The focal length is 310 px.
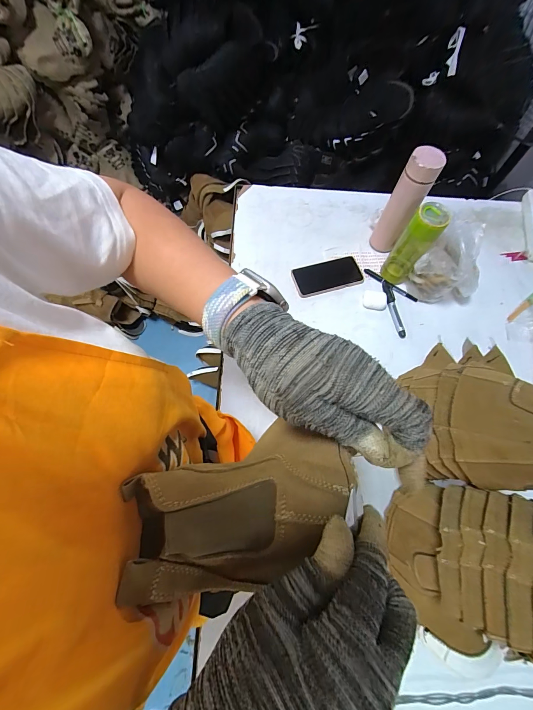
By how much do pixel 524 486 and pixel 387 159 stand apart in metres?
1.612

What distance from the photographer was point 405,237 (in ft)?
2.264

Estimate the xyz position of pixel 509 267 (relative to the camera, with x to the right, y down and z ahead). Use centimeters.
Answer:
(63.8, -22.9, 81.0)

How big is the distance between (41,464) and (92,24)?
6.612 ft

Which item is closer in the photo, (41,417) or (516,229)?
(41,417)

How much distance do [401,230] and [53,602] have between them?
802 millimetres

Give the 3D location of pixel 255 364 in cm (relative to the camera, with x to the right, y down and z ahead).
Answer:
(-0.7, 0.7, 20.6)

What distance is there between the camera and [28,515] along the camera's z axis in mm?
154

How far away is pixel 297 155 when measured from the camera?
135.8 cm

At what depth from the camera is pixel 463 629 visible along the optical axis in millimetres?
457

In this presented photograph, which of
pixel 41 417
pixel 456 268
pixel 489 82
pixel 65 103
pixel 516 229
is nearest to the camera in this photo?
pixel 41 417

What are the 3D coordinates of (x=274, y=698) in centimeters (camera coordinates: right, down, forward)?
(0.4, 15.3, 13.8)

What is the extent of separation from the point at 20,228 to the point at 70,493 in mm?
163

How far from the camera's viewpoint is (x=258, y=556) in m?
0.201

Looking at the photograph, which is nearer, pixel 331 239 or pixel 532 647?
pixel 532 647

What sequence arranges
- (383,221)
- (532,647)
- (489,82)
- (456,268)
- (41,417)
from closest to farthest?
(41,417) → (532,647) → (456,268) → (383,221) → (489,82)

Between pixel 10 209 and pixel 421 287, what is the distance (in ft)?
2.502

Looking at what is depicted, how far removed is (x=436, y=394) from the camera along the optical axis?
1.426 feet

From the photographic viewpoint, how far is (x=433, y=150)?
580mm

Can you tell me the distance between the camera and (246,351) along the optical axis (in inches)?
8.35

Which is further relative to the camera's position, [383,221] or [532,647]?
[383,221]

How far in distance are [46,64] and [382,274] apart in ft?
6.045

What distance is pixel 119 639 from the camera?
18.4 cm
